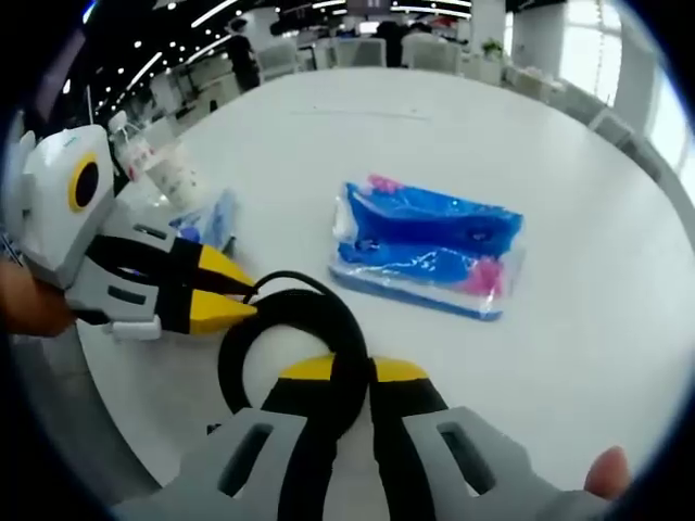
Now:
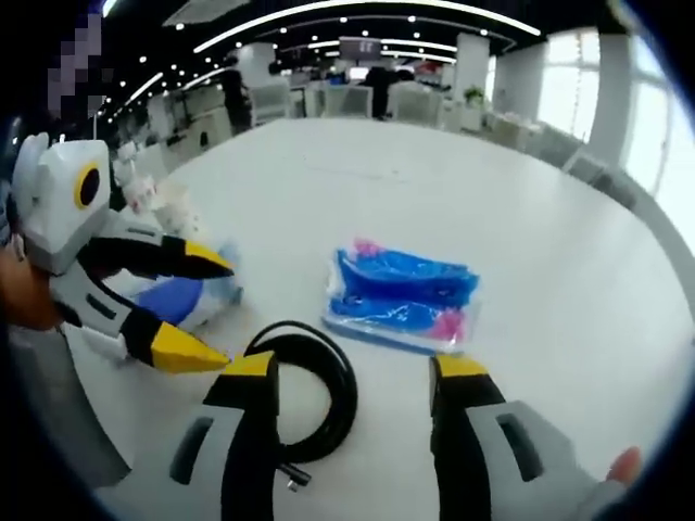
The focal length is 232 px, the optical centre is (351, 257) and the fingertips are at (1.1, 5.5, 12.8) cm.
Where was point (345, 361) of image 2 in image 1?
[356, 322]
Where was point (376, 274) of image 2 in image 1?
[395, 211]
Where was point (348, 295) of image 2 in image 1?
[361, 239]
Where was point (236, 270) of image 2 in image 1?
[232, 220]
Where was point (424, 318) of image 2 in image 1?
[455, 268]
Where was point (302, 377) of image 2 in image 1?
[303, 340]
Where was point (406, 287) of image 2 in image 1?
[433, 227]
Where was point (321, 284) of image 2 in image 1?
[328, 226]
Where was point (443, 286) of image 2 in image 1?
[478, 227]
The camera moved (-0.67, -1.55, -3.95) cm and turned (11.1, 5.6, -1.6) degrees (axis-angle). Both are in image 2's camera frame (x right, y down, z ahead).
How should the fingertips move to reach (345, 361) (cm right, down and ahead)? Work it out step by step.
Match in image 1: (356, 322)
Lens distortion: small
With the camera's turn undone = (356, 322) rotated by (-11.1, -5.6, 1.6) degrees = (330, 374)
Disparity in x = 330 - 345 = -15 px
Pixels from centre = 330 - 351 = -21 px
Depth = (focal length * move right - pixels from centre * move ahead) / disparity = (232 * (-0.67) - (-21) * (-3.95)) / (-15) = (-155.44 - 82.95) / (-15) = -238.39 / (-15) = 15.9 cm
Right of the camera ≈ -0.4 cm
Down from the camera ≈ 7.8 cm
Offset = (right, down, depth) - fingertips = (-0.4, 7.8, 15.9) - (1.1, 5.5, 12.8) = (-1.5, 2.3, 3.1) cm
Between the fingers? no
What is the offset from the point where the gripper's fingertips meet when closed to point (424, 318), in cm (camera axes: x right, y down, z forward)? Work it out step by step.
Match in image 1: (455, 268)
Lens distortion: small
With the camera's turn undone = (455, 268) rotated by (-11.1, -5.6, 1.6) degrees = (430, 315)
Disparity in x = 430 - 424 = 6 px, too small to triangulate
Estimated depth ≈ 19.1 cm
Right of the camera ≈ 6.3 cm
Down from the camera ≈ 5.4 cm
Offset = (right, down, depth) - fingertips = (6.3, 5.4, 19.1) - (1.1, 5.5, 12.8) = (5.2, -0.1, 6.3) cm
Between the fingers? no
